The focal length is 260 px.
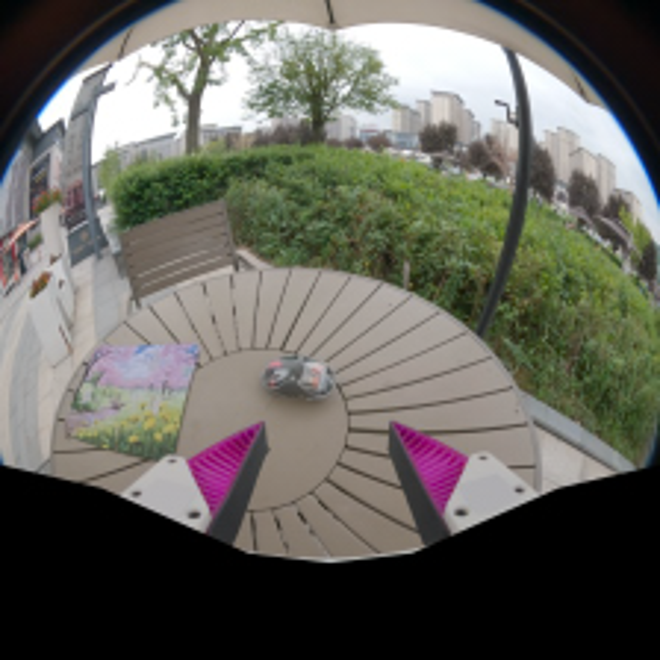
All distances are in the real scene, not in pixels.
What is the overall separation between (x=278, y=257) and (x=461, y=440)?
7.674 feet

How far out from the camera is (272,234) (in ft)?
7.655

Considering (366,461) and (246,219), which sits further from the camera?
(246,219)

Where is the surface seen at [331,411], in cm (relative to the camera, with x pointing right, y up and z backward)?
(0.2, -10.7, -32.4)

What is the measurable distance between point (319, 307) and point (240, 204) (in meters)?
2.563

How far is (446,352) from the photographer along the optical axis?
1.363 ft

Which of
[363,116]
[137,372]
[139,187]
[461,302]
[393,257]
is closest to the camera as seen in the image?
[137,372]

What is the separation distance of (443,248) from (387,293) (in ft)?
3.915

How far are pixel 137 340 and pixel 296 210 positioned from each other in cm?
232.6

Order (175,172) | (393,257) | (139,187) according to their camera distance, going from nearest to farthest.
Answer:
(393,257), (139,187), (175,172)

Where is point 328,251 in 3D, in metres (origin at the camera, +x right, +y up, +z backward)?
(-0.015, 0.658, -2.137)

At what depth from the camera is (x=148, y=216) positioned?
7.903 feet

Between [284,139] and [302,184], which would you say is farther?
[284,139]

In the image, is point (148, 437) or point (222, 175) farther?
point (222, 175)

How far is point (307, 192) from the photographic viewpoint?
2.438 m

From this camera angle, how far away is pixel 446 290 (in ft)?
4.973

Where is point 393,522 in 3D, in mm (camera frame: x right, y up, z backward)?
(66, -204, -207)

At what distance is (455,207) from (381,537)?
2.052 meters

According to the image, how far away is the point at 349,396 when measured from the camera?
34.5cm

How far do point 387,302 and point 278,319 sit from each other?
227 mm

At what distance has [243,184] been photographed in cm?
242.3

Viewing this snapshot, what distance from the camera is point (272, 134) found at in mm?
4829

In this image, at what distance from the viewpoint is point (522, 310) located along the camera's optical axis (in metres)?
1.248
